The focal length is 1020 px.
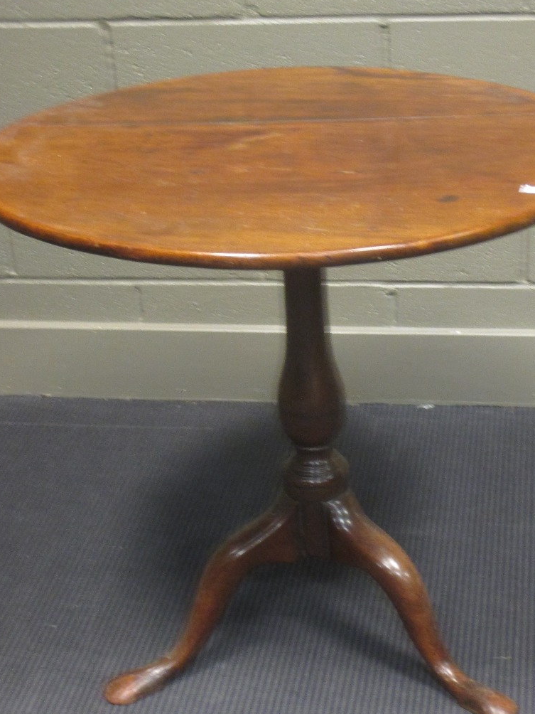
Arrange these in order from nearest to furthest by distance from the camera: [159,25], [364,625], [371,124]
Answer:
1. [371,124]
2. [364,625]
3. [159,25]

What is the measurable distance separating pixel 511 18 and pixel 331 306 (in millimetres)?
634

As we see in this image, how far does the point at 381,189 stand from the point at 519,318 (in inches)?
39.4

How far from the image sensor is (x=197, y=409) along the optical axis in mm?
2164

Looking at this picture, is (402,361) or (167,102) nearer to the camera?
(167,102)

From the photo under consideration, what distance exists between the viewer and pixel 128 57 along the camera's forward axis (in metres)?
1.89

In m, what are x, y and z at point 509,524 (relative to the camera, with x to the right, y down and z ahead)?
(0.42, 0.29, 1.74)

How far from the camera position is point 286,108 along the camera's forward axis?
53.8 inches

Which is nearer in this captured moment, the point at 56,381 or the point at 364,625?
the point at 364,625

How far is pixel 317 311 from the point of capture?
4.37ft

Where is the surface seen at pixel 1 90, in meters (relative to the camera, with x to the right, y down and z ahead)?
(-0.50, -0.50, 1.96)

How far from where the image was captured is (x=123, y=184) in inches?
44.9

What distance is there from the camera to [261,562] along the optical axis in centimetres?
150

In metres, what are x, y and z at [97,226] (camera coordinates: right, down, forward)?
(-0.17, -0.13, 1.04)

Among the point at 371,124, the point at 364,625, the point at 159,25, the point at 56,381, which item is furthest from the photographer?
the point at 56,381

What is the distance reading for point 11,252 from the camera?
212cm

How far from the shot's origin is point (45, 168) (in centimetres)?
120

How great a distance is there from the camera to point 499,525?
5.72 feet

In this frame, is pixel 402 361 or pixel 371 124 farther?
pixel 402 361

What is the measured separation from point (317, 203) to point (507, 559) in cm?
86

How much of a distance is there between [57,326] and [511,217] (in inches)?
53.5

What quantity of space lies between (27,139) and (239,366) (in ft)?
2.98

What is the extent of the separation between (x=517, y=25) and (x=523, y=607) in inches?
38.5
